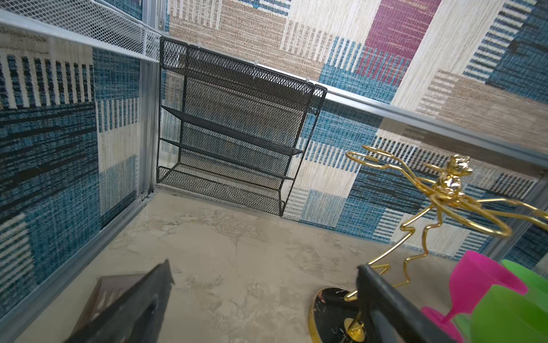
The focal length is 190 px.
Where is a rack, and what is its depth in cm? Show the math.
Position in the image: (238, 111)
Opposite edges: (159, 109), (303, 153)
Apparent size = sqrt((303 - 159)^2 + (153 - 109)^2) = 151 px
Real size ≈ 41.3 cm
Depth = focal length * real size / apparent size = 190 * 41.3 / 151 = 52.0 cm
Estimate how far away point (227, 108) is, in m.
0.529
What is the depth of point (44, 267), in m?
0.343
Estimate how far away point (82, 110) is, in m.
0.347
